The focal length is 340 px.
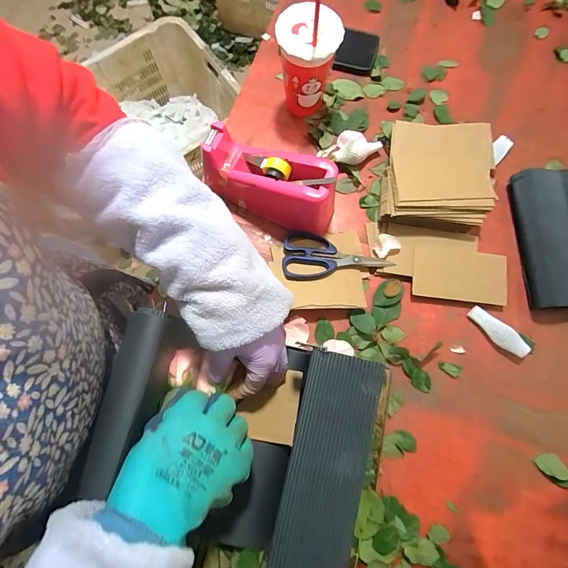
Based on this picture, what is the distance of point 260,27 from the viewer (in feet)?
4.92

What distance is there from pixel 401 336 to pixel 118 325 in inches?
15.62

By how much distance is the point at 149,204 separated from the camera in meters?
0.29

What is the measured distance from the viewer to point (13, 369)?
21.1cm

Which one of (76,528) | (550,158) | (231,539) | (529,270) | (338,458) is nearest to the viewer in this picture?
(76,528)

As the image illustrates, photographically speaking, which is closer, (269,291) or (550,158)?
(269,291)

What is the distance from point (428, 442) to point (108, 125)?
0.52 metres

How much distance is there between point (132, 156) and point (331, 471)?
1.037ft

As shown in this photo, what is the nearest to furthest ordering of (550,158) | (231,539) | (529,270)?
1. (231,539)
2. (529,270)
3. (550,158)

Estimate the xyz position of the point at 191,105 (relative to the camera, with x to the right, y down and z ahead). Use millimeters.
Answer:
(-368, -708, 1360)

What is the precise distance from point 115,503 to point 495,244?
22.69 inches

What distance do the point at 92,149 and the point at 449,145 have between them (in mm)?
523

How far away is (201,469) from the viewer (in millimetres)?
278

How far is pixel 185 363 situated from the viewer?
14.78 inches

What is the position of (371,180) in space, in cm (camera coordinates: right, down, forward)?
(14.4, -17.1, 56.4)

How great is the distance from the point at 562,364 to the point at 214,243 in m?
0.52

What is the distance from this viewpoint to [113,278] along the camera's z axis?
1.568 feet

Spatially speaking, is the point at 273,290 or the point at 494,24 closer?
the point at 273,290

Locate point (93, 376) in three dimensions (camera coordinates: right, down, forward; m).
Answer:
(-0.178, 0.086, 0.321)

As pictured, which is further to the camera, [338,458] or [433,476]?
[433,476]

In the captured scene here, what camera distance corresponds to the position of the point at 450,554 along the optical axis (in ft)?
1.42

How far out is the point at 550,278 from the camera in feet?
1.62

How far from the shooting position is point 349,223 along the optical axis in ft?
1.79
